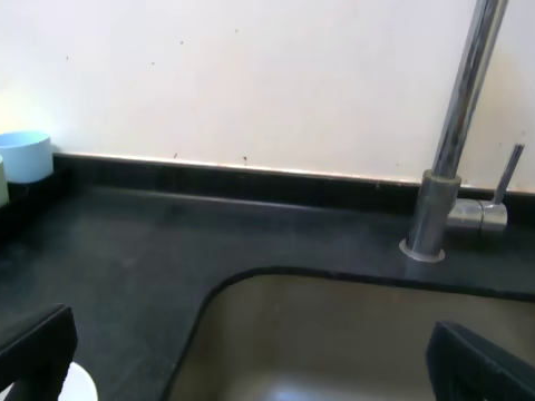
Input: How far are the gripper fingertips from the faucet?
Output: 33.6 cm
